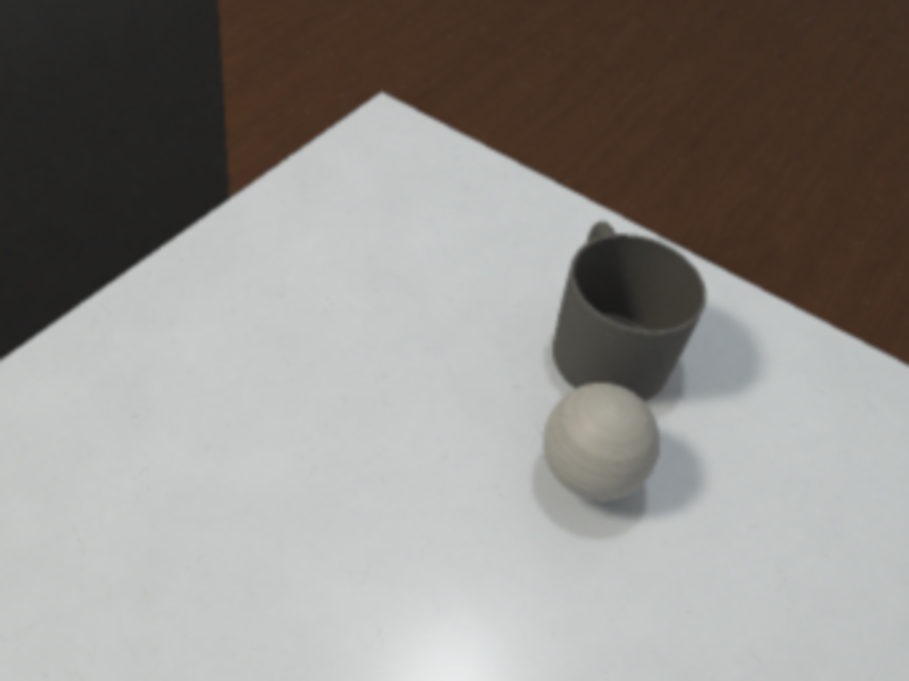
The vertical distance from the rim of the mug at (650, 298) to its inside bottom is 0.07 meters.
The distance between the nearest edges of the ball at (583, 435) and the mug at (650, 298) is 0.02 meters.
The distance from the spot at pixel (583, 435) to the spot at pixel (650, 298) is 0.16 meters.
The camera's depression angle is 48 deg.
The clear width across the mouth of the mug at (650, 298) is 0.08 meters.
